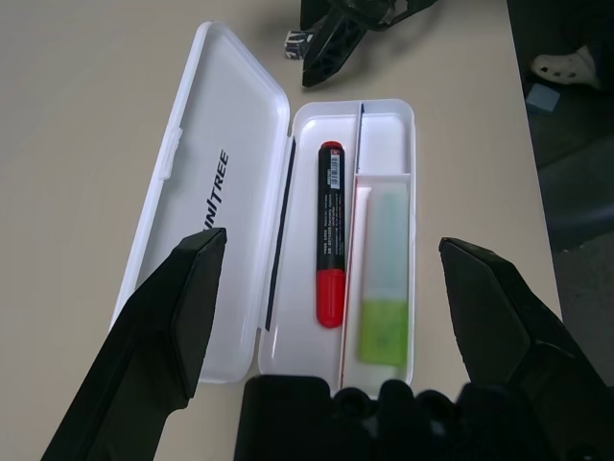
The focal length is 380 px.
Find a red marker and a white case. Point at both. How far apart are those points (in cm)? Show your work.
Red marker: pixel (331, 182), depth ≈ 24.9 cm
White case: pixel (226, 129), depth ≈ 23.1 cm
Difference in the image plane ≈ 7.2 cm
Depth difference = 24.9 - 23.1 = 1.8 cm
Straight-line distance = √(difference in the image plane² + depth difference²) = √(7.2² + 1.8²) = 7.4 cm
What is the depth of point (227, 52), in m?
0.235
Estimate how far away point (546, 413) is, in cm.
7.2
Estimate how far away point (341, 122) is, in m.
0.282
